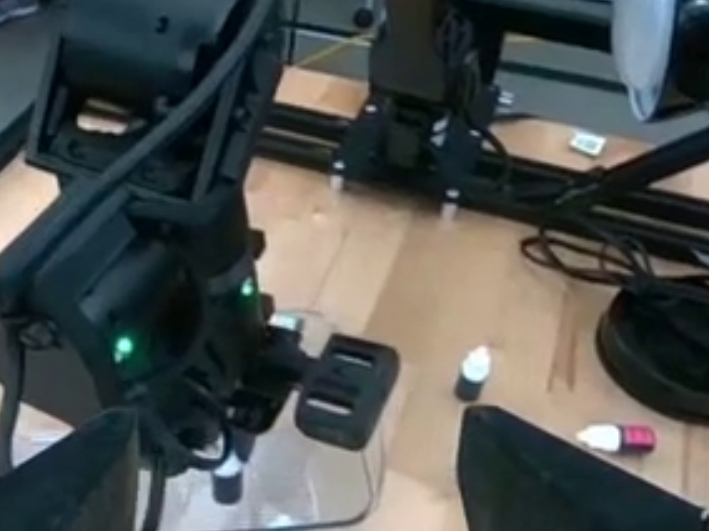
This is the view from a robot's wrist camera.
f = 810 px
What's the camera depth reading for the spot at pixel (637, 306)? Measure in centimetres. Round it. Answer in a sentence.
Answer: The spot at pixel (637, 306) has a depth from the camera of 67 cm.
How far apart, point to point, are the spot at pixel (537, 449) and the spot at pixel (244, 394)? Measure in centimetres. Round it. Answer in a sentence.
Answer: A straight line from the spot at pixel (537, 449) to the spot at pixel (244, 394) would be 30 cm long.
Find out if the spot at pixel (8, 256) is farther than 20 cm from the camera
Answer yes or no.
Answer: yes
What's the depth of the spot at pixel (351, 419) in this frame? Measure in centimetres. Round it. Answer in a sentence.
Answer: In this image, the depth of the spot at pixel (351, 419) is roughly 36 cm.
What is the depth value of the spot at pixel (284, 472)? Measure in centimetres. Round it. Answer in a sentence.
Answer: The range from the camera to the spot at pixel (284, 472) is 55 cm.
Give the depth of the spot at pixel (564, 26) relative to the camera. Measure in centimetres. Round it. Answer in a sentence.
Answer: The camera's distance to the spot at pixel (564, 26) comes out to 100 cm.
